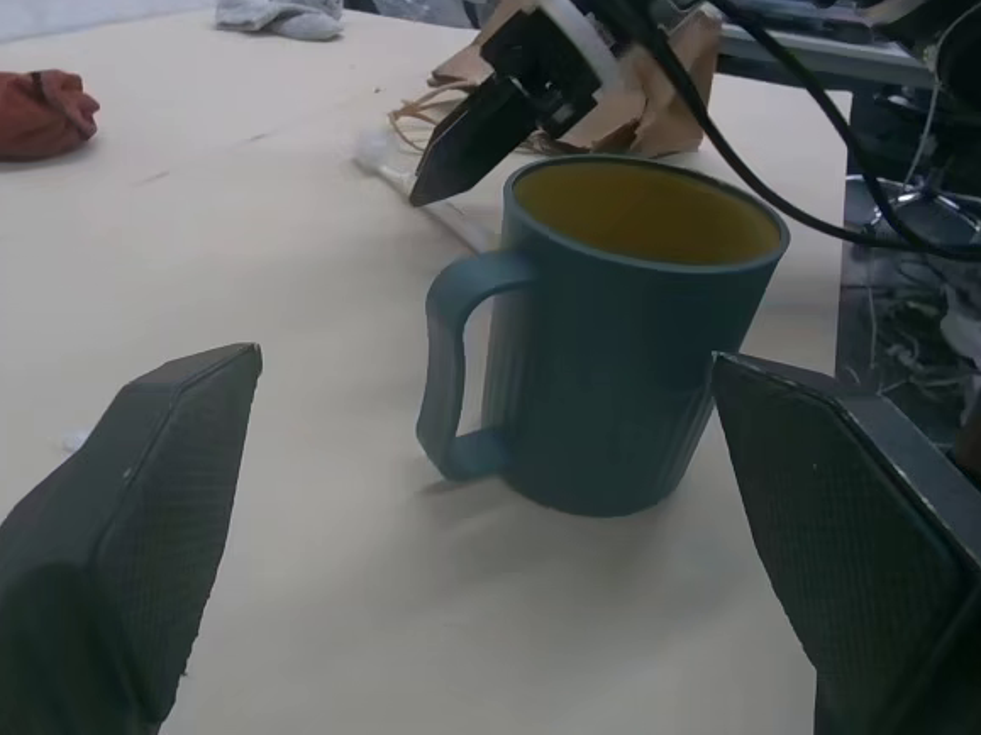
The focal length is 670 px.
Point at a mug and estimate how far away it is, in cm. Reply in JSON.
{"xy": [619, 331], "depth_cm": 17.3}
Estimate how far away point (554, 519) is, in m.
0.211
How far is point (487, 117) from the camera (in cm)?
30.2
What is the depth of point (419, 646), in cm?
17.3
